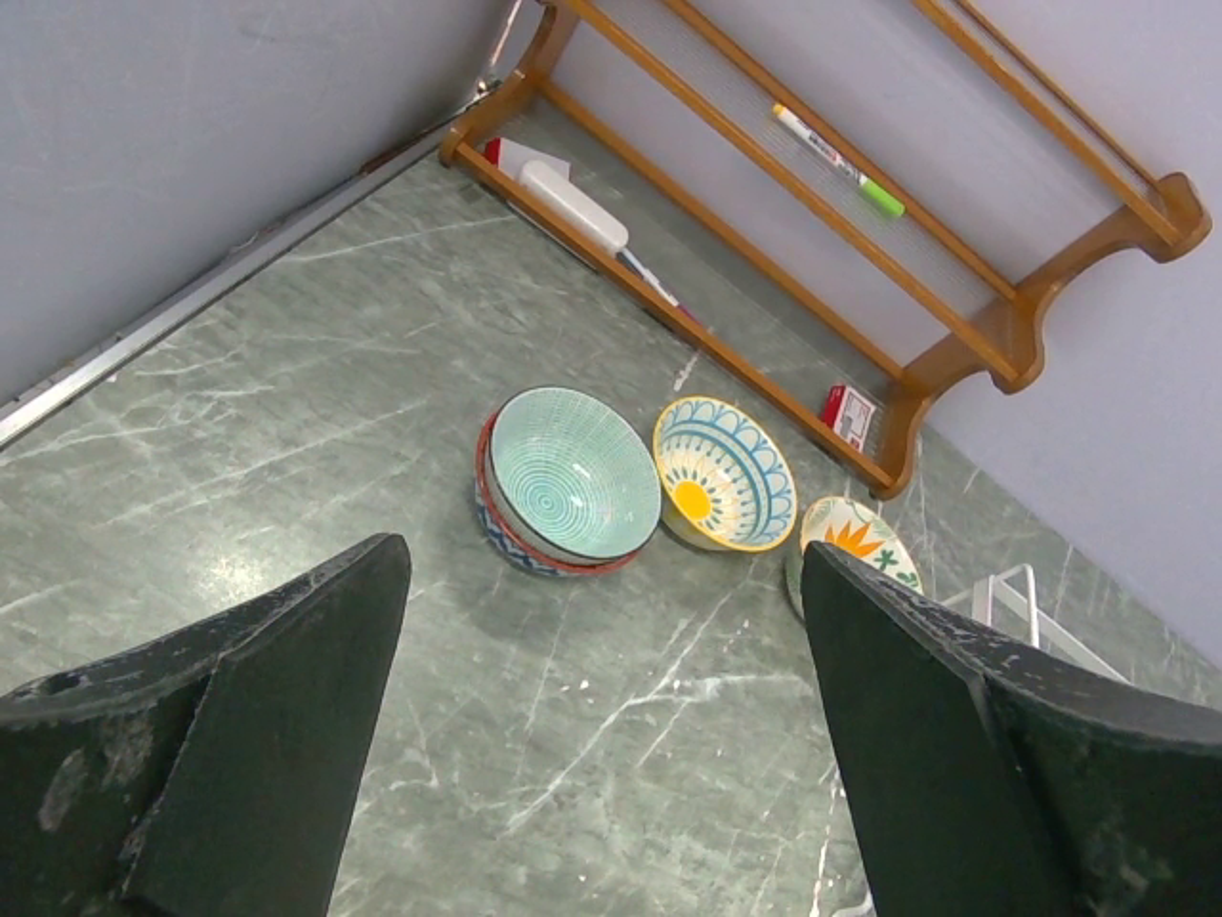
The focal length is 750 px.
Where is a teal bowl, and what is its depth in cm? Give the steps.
Pixel: (575, 472)
Edge pixels: (510, 400), (638, 546)
Apparent size = sqrt((638 - 510)^2 + (546 - 400)^2) = 194 px
Real size ≈ 11.2 cm
Depth = focal length * real size / apparent size = 750 * 11.2 / 194 = 43.3 cm
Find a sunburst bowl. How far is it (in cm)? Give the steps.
Pixel: (728, 482)
Edge pixels: (713, 399), (736, 549)
Apparent size = sqrt((736 - 713)^2 + (549 - 399)^2) = 152 px
Real size ≈ 11.0 cm
Depth = focal length * real size / apparent size = 750 * 11.0 / 152 = 54.3 cm
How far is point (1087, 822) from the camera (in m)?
0.060
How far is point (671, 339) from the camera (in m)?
0.652
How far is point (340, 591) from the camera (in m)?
0.116
